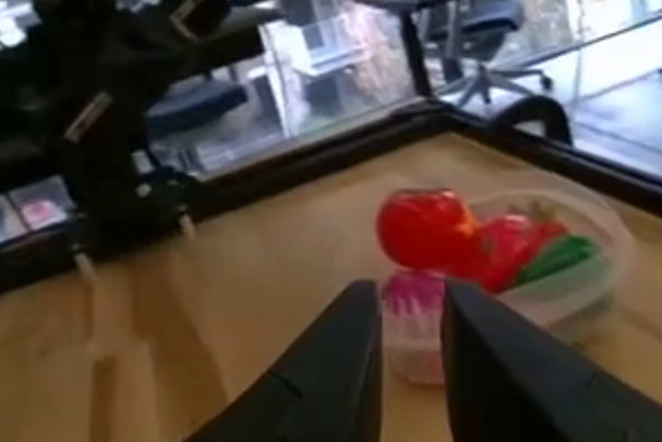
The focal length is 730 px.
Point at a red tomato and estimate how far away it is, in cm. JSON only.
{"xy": [429, 227], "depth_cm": 42.9}
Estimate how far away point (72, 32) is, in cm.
58.7
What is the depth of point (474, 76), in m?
3.661
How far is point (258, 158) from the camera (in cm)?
84.2
